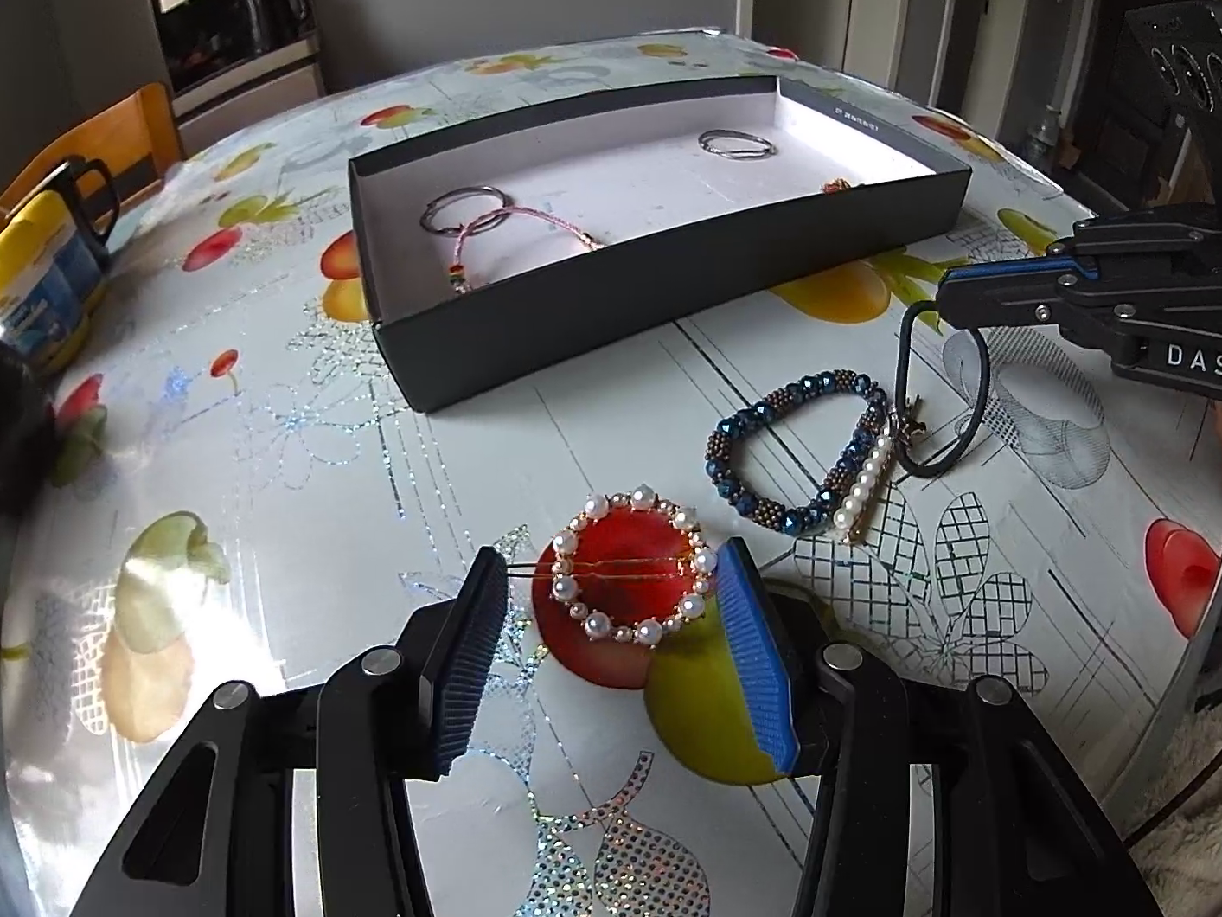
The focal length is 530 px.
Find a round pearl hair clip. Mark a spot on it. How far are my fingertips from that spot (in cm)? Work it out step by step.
Where the fingertips would meet: pixel (614, 565), depth ≈ 13.1 cm
Round pearl hair clip: pixel (597, 625), depth ≈ 11.8 cm
Forward = object depth − fingertip depth = 11.8 − 13.1 = -1.3 cm
Right of the fingertips ≈ -0.4 cm
Down from the fingertips ≈ 1.2 cm
Straight-line distance = √(forward² + right² + down²) = √((-1.3)² + (-0.4)² + 1.2²) = 1.8 cm
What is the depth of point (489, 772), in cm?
10.2
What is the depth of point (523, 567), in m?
0.14
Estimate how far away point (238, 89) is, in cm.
69.5
